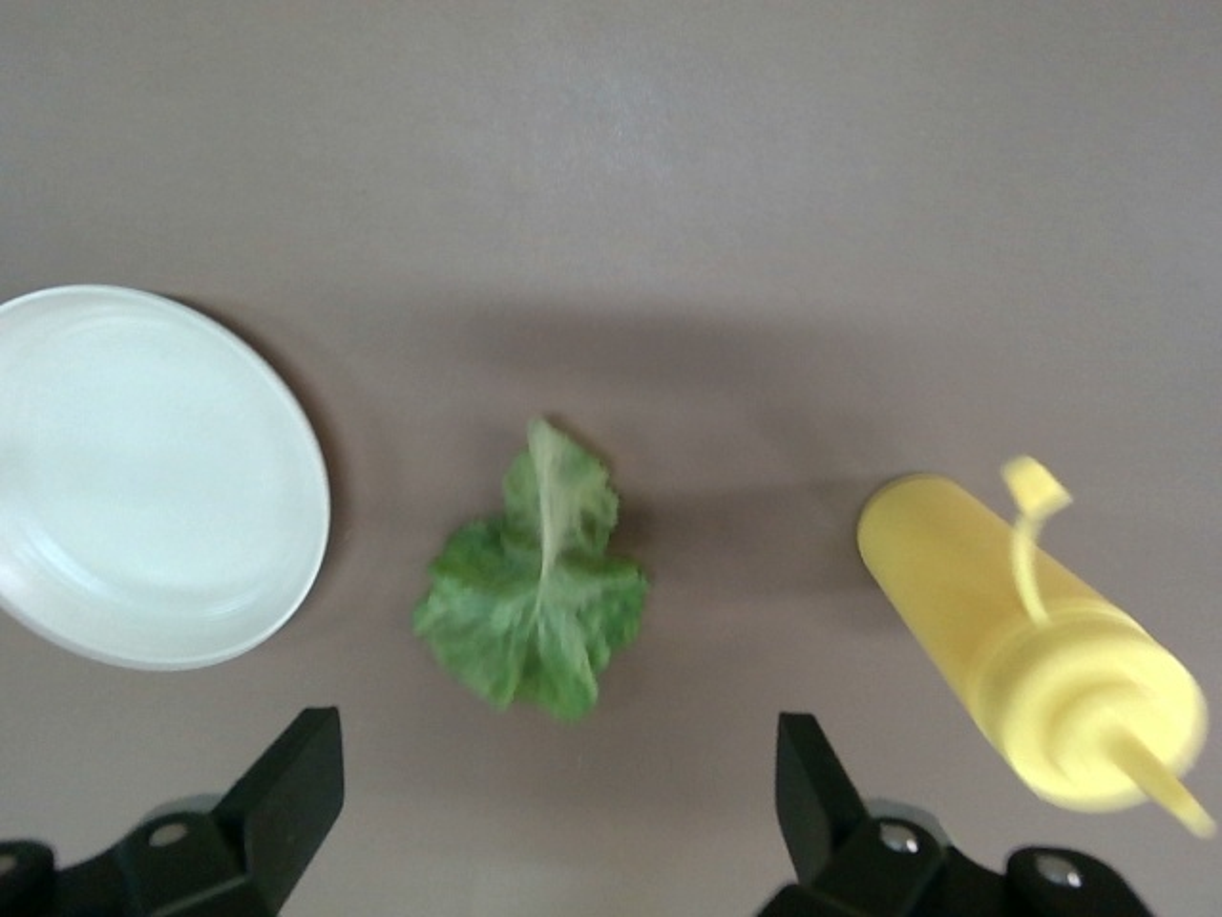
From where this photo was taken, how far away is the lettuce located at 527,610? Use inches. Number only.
15.2
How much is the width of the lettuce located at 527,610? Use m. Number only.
0.109
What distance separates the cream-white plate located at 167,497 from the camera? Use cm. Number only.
38.6
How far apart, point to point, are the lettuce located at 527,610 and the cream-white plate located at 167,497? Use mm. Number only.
199
